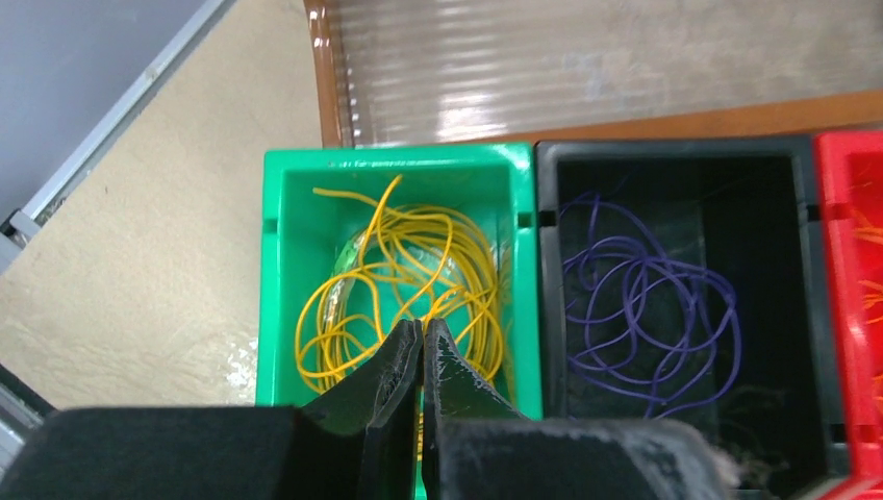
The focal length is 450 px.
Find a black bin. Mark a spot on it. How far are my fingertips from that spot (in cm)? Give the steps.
Where the fingertips would meet: pixel (424, 330), depth ≈ 14.8 cm
Black bin: pixel (722, 195), depth ≈ 24.0 cm
Ahead = object depth − fingertip depth = 24.0 − 14.8 = 9.2 cm
Right of the fingertips ≈ 15.6 cm
Down from the fingertips ≈ -5.7 cm
Distance = √(ahead² + right² + down²) = √(9.2² + 15.6² + (-5.7)²) = 19.0 cm
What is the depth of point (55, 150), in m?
0.304
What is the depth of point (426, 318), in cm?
25.5
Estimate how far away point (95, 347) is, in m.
0.267
